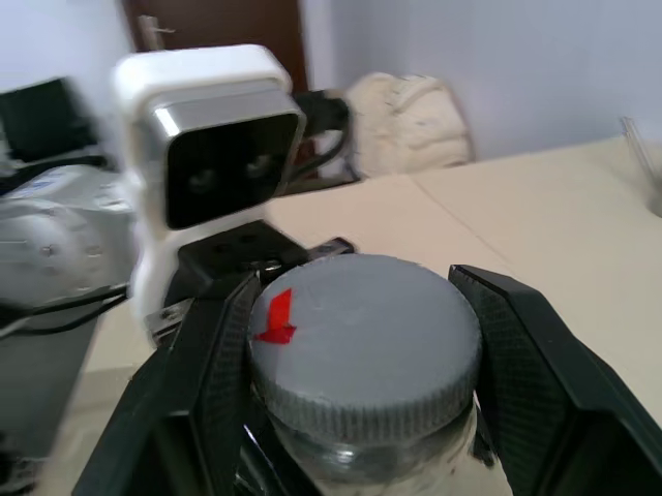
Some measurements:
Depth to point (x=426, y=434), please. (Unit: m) Seen from the camera, point (x=426, y=434) lies at a depth of 0.070 m.
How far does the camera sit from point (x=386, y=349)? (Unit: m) Seen from the camera, point (x=386, y=349) lies at a depth of 0.074 m.
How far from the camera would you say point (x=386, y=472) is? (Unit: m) Measured from the camera, point (x=386, y=472) is 0.073 m away.
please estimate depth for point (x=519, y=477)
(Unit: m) The depth of point (x=519, y=477) is 0.066 m.
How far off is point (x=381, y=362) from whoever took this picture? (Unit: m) The image puts point (x=381, y=362) at a depth of 0.072 m.
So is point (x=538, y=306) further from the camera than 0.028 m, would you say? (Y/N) Y.
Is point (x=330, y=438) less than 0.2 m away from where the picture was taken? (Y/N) Y.
